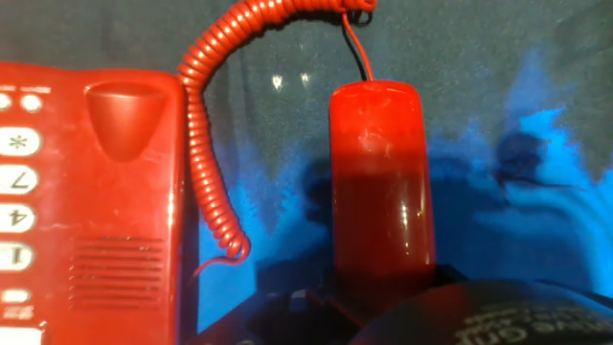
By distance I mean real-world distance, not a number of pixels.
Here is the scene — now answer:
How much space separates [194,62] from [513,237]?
0.210 m

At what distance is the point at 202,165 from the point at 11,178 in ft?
0.297

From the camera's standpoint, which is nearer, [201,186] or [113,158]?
[113,158]

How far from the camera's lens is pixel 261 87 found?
0.245 meters

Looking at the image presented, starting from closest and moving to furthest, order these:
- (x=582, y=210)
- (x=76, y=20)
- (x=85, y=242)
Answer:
(x=85, y=242)
(x=76, y=20)
(x=582, y=210)

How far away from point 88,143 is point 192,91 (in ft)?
0.191

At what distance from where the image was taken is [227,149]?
0.819 feet

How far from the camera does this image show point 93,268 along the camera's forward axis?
0.215 meters

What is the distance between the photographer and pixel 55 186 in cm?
21.4

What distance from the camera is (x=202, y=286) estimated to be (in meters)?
0.260

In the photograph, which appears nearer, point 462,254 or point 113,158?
point 113,158

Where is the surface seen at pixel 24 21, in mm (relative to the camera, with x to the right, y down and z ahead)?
(-157, -83, 236)

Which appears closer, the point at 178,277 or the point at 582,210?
the point at 178,277

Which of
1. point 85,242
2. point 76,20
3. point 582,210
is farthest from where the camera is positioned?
point 582,210

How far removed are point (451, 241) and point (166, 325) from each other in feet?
0.548

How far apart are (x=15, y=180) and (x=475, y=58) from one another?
24.9 centimetres

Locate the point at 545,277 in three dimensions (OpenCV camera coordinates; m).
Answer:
(0.143, 0.063, 0.266)

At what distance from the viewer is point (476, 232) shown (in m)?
0.260

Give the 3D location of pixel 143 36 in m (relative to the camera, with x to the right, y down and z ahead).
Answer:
(-0.093, -0.076, 0.239)

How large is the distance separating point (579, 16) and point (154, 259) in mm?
265

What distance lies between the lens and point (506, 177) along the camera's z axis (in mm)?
256

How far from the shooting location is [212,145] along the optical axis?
24.7 cm

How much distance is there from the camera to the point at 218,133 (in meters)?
0.248
